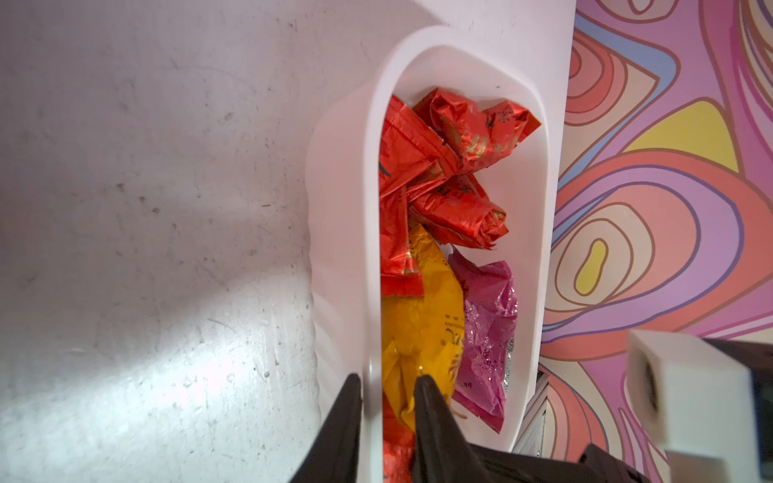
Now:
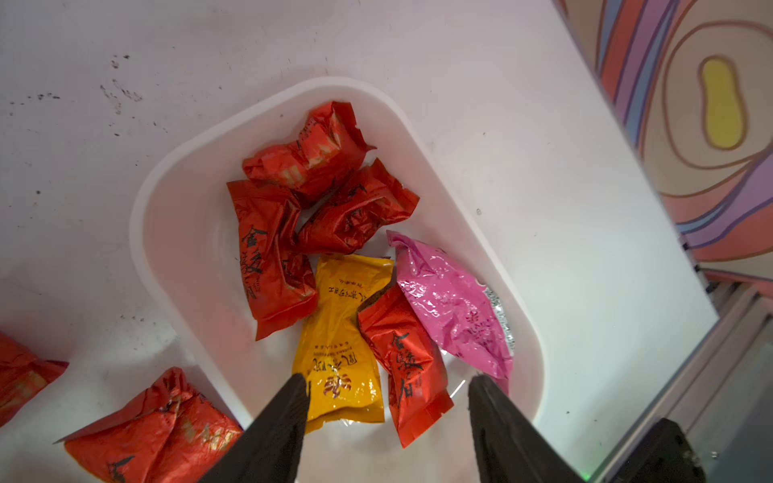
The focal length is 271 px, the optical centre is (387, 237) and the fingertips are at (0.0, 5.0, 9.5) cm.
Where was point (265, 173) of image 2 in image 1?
[456, 122]
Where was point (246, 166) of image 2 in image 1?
[442, 98]
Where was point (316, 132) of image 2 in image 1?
[511, 124]
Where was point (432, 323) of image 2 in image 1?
[467, 346]
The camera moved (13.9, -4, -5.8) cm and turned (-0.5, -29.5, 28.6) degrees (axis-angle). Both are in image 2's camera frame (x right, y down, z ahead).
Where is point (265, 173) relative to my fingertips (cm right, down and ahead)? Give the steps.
Same point in image 1: (456, 122)
Lens distortion: small
Without the rotation = (456, 122) rotated by (0.5, 29.5, -28.6) degrees = (545, 27)
Shift in x = 545 - 265 = 280 px
Pixels from centre = 545 - 387 = 158 px
Depth = (focal length * move right - pixels from centre * move ahead) / shift = (271 * 13.9 - 158 * (-5.8)) / 280 = (3766.9 - (-916.4)) / 280 = 4683.3 / 280 = 16.7 cm
Right of the camera ~ -7.6 cm
Down from the camera ~ -3.7 cm
From the fingertips = (right, down, depth) - fingertips = (-7.6, -3.7, 16.7) - (0.0, 5.0, 9.5) = (-7.6, -8.7, 7.2) cm
If I closed now, would that point be between the fingertips? no
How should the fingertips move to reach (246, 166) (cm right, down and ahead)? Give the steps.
Same point in image 1: (442, 98)
Lens distortion: small
Without the rotation = (442, 98) rotated by (0.5, 29.5, -28.6) degrees = (512, 18)
Shift in x = 512 - 246 = 266 px
Pixels from centre = 512 - 387 = 125 px
Depth = (focal length * move right - pixels from centre * move ahead) / shift = (271 * 13.9 - 125 * (-5.8)) / 266 = (3766.9 - (-725)) / 266 = 4491.9 / 266 = 16.9 cm
Right of the camera ~ -8.8 cm
Down from the camera ~ -4.2 cm
From the fingertips = (right, down, depth) - fingertips = (-8.8, -4.2, 16.9) - (0.0, 5.0, 9.5) = (-8.8, -9.2, 7.4) cm
If I closed now, would that point be between the fingertips? no
